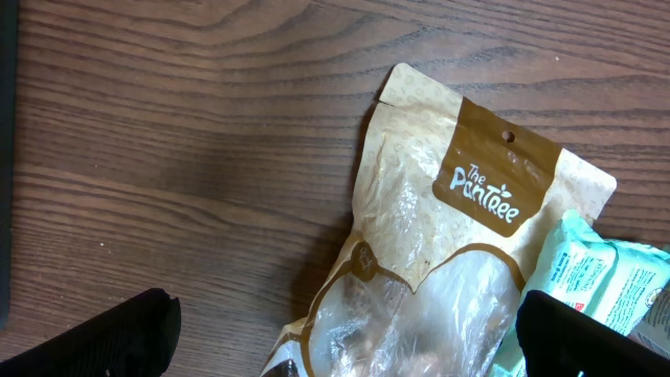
- depth from camera for the tan Pantree snack bag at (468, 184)
A rough figure will do.
- 18 cm
- Operator question: is the tan Pantree snack bag to the gripper's left in this view? Return a boolean.
- False
